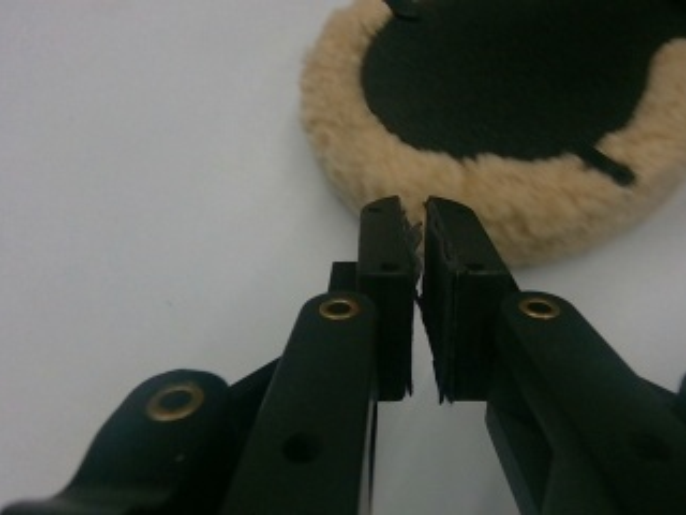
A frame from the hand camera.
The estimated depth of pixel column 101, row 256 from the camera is 17.1 cm.
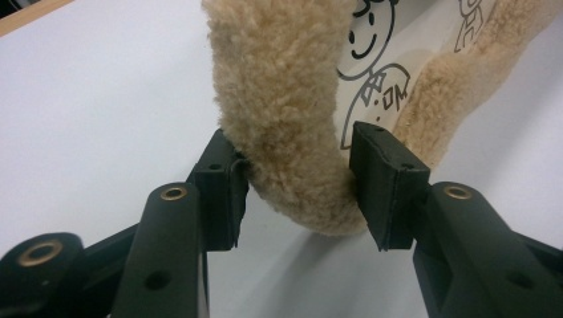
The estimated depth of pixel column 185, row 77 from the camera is 21.7 cm.
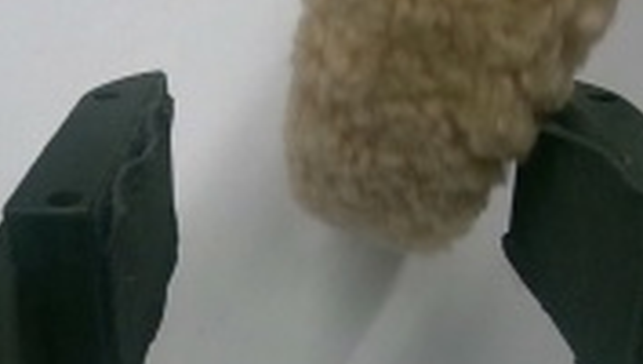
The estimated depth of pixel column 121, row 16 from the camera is 21.4 cm.
